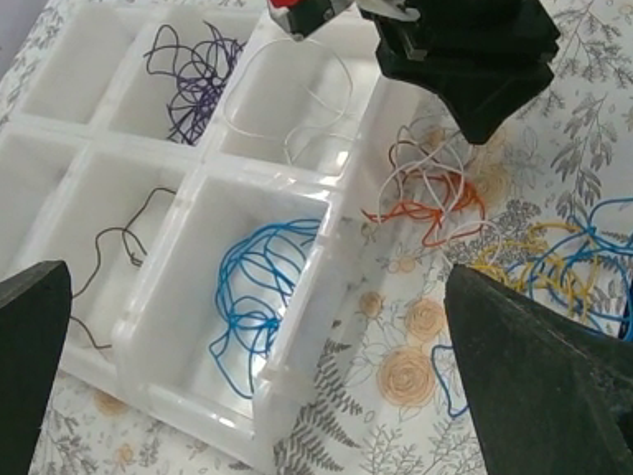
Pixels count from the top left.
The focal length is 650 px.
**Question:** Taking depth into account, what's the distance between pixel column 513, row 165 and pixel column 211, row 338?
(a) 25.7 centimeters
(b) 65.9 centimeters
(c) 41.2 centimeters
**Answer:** a

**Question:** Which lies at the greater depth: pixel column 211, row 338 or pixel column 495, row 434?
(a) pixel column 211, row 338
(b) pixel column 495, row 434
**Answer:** a

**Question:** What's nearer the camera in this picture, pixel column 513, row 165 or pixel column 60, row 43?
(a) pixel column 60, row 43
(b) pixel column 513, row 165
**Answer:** b

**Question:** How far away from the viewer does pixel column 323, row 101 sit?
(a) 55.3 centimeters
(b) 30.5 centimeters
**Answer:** a

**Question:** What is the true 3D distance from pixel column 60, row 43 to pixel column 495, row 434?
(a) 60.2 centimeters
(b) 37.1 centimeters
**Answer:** a

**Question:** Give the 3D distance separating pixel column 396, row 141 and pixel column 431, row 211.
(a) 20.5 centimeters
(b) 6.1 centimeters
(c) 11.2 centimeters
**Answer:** b

